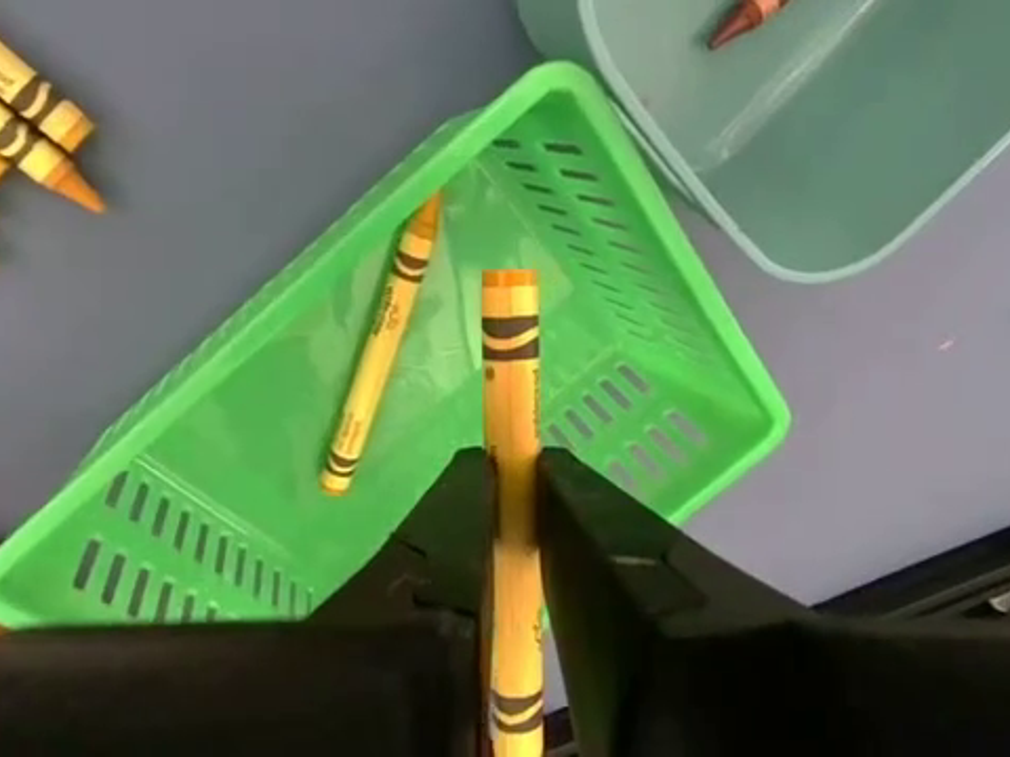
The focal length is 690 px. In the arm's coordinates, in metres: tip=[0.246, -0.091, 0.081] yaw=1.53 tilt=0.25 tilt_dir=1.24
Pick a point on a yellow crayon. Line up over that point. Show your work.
Yellow crayon: pixel (508, 421)
Spot straight below the gripper: (412, 313)
Gap right in the picture ~ -0.003 m
Gap up in the picture ~ 0.015 m (measured in the arm's xy plane; from this camera angle, the point appears below the landing spot)
Picture right, in the arm's axes = (cos(yaw), sin(yaw)) = (cos(1.53), sin(1.53)) = (0.041, 0.999)
Picture up, in the arm's axes = (-sin(yaw), cos(yaw)) = (-0.999, 0.041)
Move = gap right * picture right + gap up * picture up = -0.003 * (0.041, 0.999) + 0.015 * (-0.999, 0.041) = (-0.015, -0.002) m
Target = tip + move = (0.246, -0.091) + (-0.015, -0.002) = (0.231, -0.093) m
Length of the move = sqrt((-0.015)**2 + (-0.002)**2) = 0.015 m
Lined up to begin with (within 0.02 m)? 0.015 < 0.02, so yes
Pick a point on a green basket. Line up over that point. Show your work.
Green basket: pixel (196, 495)
Spot straight below the gripper: (412, 313)
Gap right in the picture ~ -0.064 m
Gap up in the picture ~ -0.048 m
Picture right, in the arm's axes = (cos(yaw), sin(yaw)) = (cos(1.53), sin(1.53)) = (0.041, 0.999)
Picture up, in the arm's axes = (-sin(yaw), cos(yaw)) = (-0.999, 0.041)
Move = gap right * picture right + gap up * picture up = -0.064 * (0.041, 0.999) + (-0.048) * (-0.999, 0.041) = (0.045, -0.066) m
Target = tip + move = (0.246, -0.091) + (0.045, -0.066) = (0.291, -0.157) m
Length of the move = sqrt(0.045**2 + (-0.066)**2) = 0.080 m
Lined up to begin with (within 0.02 m)? 0.080 >= 0.02, so no
